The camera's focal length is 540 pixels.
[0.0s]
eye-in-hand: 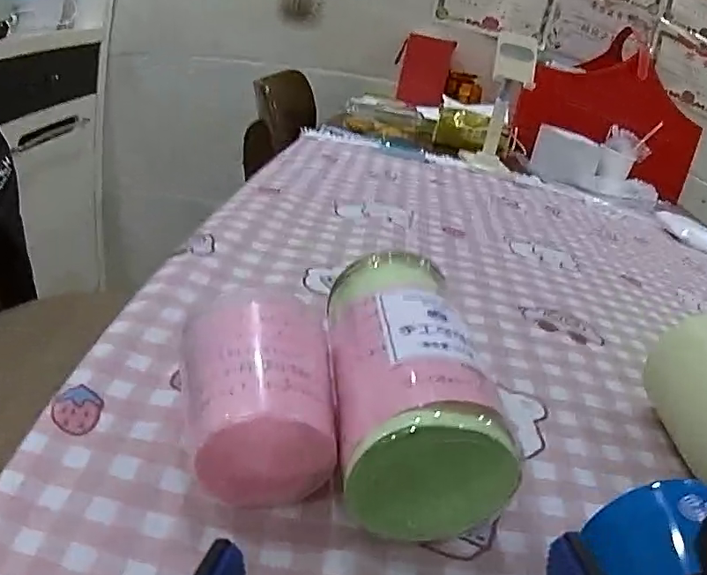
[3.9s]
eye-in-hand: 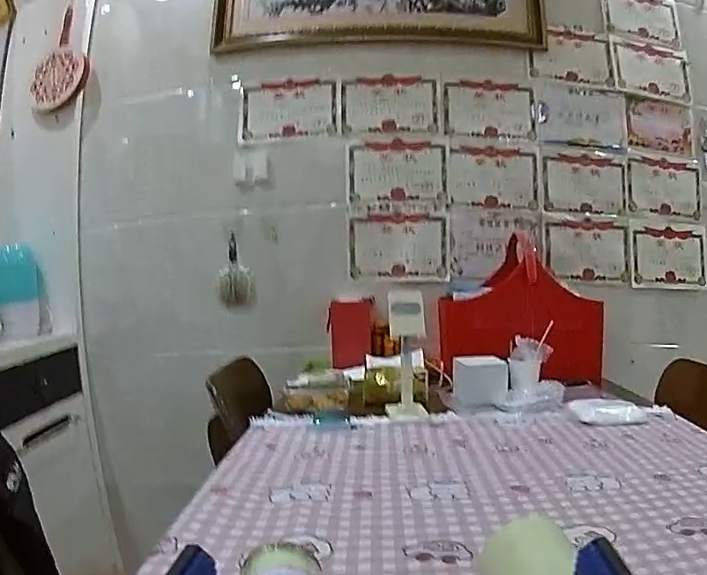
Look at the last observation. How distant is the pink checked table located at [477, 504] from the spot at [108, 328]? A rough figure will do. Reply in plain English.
Straight-line distance, the spot at [108, 328] to the pink checked table located at [477, 504]: 52 inches.
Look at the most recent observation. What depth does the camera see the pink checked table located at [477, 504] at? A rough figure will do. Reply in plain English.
Looking through the camera, the pink checked table located at [477, 504] is about 23 inches away.
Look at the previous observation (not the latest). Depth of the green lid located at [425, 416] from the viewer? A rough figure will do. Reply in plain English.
From where the picture was taken, the green lid located at [425, 416] is about 7 inches away.
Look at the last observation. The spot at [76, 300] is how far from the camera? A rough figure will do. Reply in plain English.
The range from the camera to the spot at [76, 300] is 60 inches.
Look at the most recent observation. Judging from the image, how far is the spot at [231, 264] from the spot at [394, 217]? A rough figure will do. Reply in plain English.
The spot at [394, 217] lies at a distance from the spot at [231, 264] of about 19 inches.
